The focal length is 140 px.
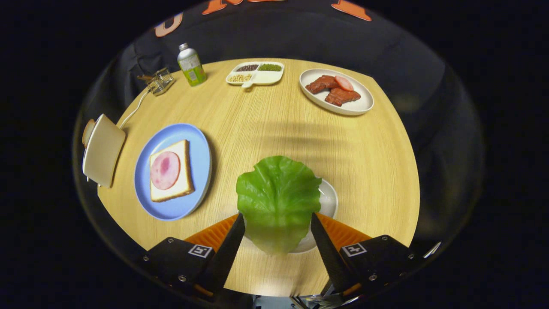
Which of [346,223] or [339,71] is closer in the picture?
[346,223]

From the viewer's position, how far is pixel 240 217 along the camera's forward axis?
138 millimetres

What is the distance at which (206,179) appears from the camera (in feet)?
0.62

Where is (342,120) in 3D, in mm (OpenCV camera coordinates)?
(135, -96, 264)

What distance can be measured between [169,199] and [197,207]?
0.243 ft

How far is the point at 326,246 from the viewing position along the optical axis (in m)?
0.09

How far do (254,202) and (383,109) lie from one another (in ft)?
1.37

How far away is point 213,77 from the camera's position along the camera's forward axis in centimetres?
35.3

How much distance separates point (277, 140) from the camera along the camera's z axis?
24.7 centimetres

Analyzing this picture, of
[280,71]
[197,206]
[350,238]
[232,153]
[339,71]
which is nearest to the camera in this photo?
[350,238]

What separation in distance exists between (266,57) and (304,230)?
658 mm

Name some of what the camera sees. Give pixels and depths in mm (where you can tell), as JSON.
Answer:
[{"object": "cream toaster", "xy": [102, 150]}, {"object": "round wooden table", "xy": [266, 128], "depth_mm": 257}, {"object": "glossy white tray", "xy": [328, 201], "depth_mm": 198}, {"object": "smooth blue plate", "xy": [171, 206], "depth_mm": 191}]

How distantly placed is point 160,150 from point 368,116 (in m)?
0.47

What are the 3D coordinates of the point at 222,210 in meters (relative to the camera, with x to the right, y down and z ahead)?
(-0.090, 0.092, 0.202)

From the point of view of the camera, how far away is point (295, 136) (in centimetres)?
24.9

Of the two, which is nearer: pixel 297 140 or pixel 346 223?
pixel 346 223

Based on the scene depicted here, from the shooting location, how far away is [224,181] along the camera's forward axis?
0.722 feet

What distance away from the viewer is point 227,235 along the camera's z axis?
9.8 cm
